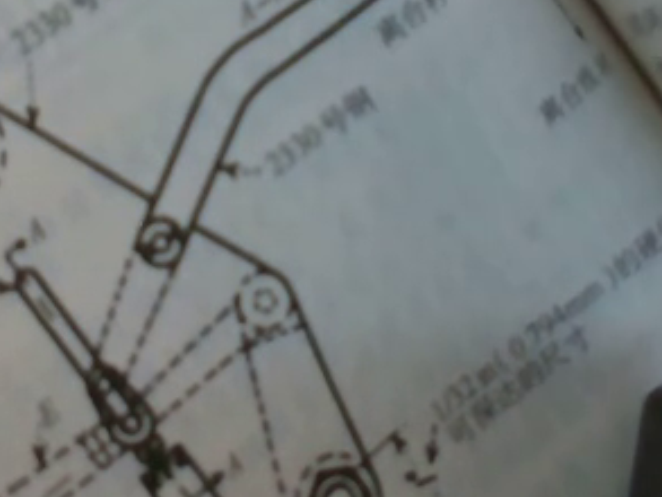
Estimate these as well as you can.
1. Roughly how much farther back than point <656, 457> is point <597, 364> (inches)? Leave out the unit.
0.8
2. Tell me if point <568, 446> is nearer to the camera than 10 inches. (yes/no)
yes
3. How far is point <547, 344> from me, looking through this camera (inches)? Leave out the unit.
5.1
